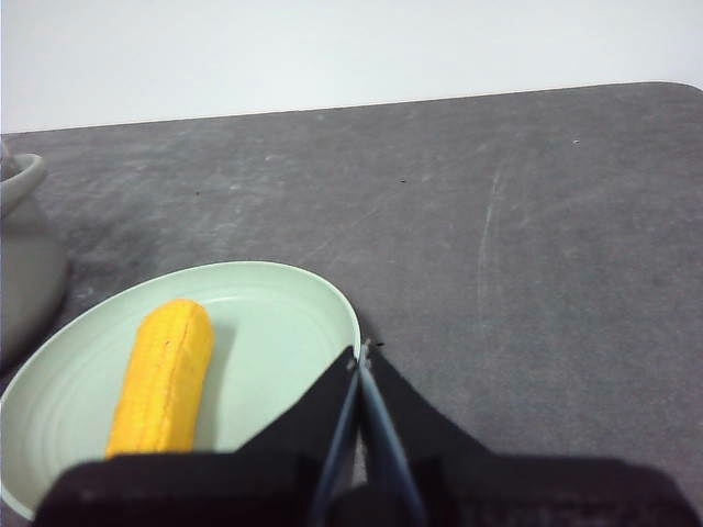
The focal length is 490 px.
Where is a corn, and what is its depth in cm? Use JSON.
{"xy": [162, 387], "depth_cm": 24.9}
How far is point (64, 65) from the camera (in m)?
0.797
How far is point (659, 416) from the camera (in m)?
0.249
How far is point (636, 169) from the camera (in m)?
0.480
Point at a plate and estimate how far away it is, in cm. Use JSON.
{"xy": [283, 323], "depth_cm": 33.3}
